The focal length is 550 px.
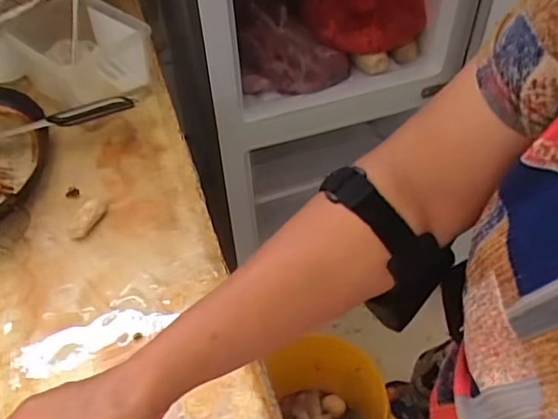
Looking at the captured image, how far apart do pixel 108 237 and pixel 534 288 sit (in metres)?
0.565

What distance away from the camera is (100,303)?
26.24 inches

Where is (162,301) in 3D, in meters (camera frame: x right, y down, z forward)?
(-0.137, 0.108, 0.643)

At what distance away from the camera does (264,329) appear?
1.130 feet

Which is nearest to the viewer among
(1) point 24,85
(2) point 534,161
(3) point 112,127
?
(2) point 534,161

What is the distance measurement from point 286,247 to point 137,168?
50.9cm

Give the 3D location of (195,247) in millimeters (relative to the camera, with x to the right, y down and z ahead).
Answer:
(-107, 48, 694)

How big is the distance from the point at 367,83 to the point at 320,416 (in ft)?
2.480

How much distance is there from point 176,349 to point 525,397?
18.6 centimetres

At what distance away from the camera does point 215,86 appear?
0.984m

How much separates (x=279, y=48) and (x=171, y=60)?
23.23 inches

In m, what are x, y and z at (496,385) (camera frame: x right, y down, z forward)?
(0.114, 0.093, 0.306)

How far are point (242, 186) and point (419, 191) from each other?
80.2cm

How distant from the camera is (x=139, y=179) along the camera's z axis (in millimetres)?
784

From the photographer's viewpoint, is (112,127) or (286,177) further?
(286,177)

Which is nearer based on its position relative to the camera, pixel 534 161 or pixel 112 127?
pixel 534 161

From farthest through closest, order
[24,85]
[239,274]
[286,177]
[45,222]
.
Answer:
[286,177] > [24,85] > [45,222] > [239,274]

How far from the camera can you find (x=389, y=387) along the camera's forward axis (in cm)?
133.5

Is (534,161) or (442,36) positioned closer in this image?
(534,161)

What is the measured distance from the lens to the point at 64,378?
1.938 ft

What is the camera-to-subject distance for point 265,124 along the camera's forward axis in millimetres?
1066

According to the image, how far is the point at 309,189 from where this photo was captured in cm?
134.3

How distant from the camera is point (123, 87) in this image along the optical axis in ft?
3.082
